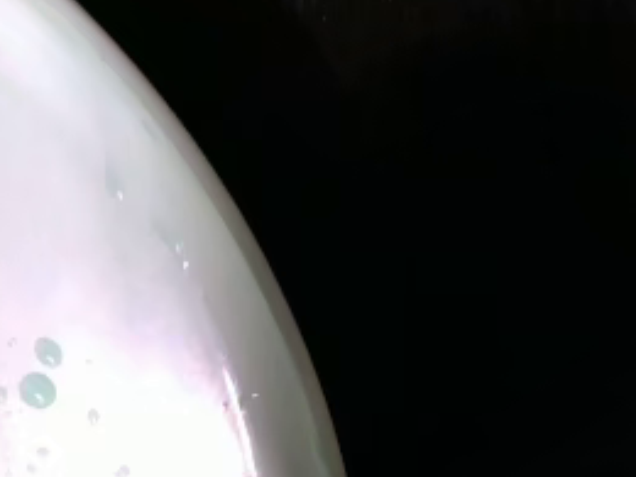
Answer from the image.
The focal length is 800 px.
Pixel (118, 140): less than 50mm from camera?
No

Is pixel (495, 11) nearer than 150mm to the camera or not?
Yes

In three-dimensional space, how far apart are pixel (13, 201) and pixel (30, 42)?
About 18mm

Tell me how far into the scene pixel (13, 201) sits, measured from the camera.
About 95mm

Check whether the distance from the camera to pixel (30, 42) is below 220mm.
Yes

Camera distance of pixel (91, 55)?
About 91mm

